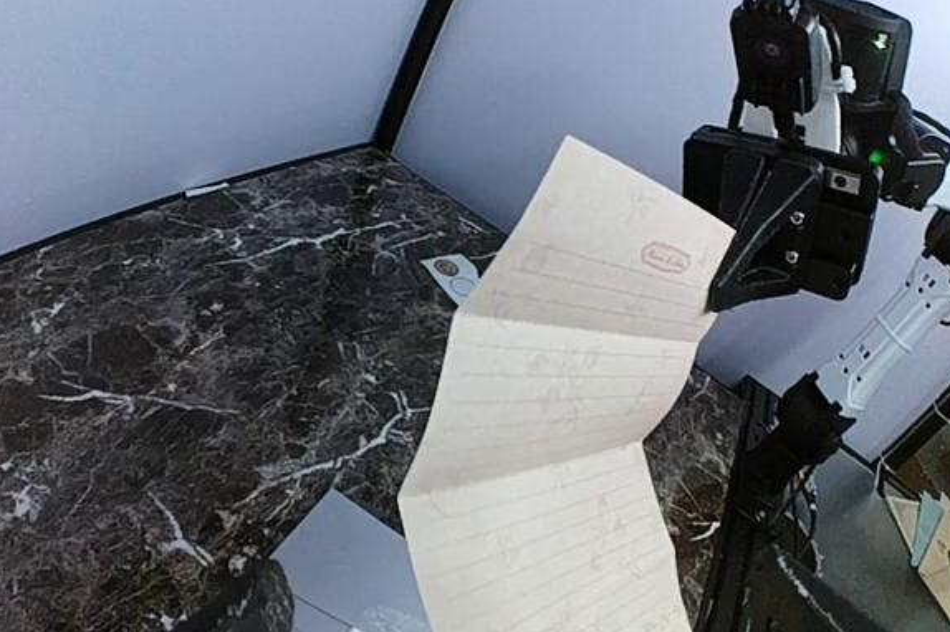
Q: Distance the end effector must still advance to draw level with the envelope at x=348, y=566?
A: 187 mm
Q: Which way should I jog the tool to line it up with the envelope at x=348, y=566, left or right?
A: left
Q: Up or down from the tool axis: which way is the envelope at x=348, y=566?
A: down
